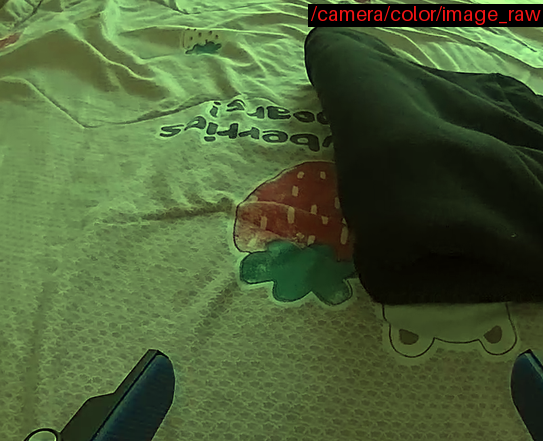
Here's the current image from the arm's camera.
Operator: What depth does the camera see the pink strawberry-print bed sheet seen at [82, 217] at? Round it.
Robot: Approx. 22 centimetres.
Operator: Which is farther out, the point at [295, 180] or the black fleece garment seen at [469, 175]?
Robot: The point at [295, 180].
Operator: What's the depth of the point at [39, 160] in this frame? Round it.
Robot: Approx. 26 centimetres.
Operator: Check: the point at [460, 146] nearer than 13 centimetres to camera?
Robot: No.
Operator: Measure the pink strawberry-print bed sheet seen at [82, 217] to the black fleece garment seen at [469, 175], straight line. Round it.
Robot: Approx. 20 centimetres.
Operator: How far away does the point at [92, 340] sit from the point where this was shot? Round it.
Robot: Approx. 17 centimetres.
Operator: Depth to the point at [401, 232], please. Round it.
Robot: Approx. 16 centimetres.
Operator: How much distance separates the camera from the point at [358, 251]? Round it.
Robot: Approx. 17 centimetres.
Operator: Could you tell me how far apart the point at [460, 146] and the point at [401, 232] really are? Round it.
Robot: Approx. 6 centimetres.
